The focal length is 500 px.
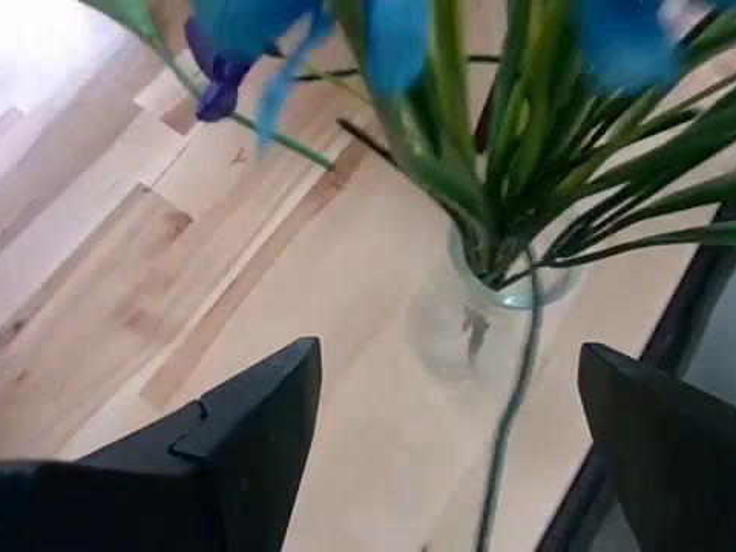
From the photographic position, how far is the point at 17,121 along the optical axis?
1.092 ft

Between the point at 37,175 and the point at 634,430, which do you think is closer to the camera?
the point at 634,430

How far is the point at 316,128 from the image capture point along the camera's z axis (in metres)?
0.332

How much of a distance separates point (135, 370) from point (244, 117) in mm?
171

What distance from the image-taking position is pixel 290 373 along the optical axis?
0.287 ft

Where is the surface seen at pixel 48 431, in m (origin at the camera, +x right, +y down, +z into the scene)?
(-0.173, 0.085, 0.283)

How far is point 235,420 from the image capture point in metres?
0.069

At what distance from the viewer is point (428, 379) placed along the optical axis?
28.7 centimetres

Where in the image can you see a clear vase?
[474,313]

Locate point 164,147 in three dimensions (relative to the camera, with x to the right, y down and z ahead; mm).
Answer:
(-129, -82, 329)

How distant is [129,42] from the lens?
1.148 feet

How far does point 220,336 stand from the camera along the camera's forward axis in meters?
0.296

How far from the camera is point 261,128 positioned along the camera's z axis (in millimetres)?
333

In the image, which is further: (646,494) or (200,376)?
(200,376)

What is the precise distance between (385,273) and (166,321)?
131 millimetres

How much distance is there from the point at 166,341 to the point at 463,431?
0.585ft

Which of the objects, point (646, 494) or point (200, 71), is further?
point (200, 71)

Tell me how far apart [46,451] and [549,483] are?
27.3cm
